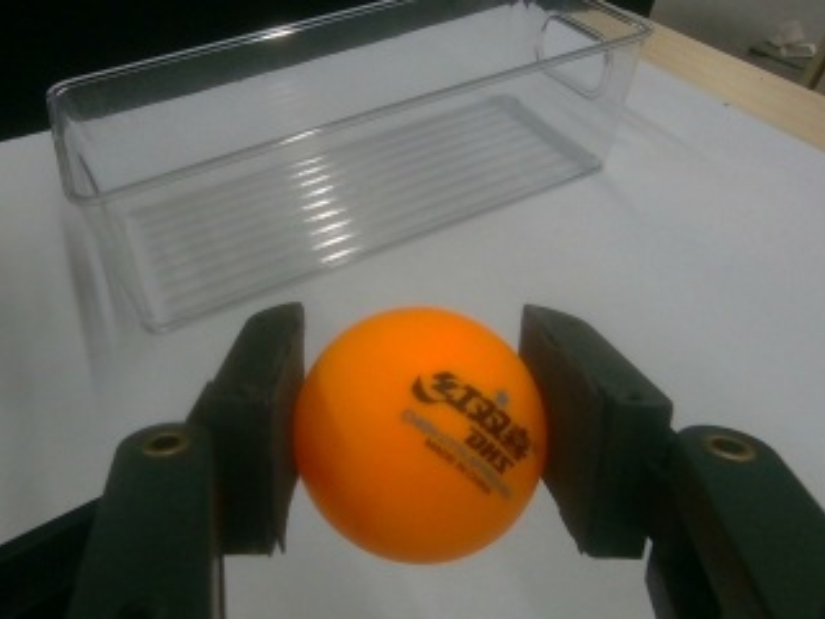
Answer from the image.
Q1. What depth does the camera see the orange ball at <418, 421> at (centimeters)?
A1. About 6.6 cm

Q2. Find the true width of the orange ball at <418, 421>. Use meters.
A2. About 0.033 m

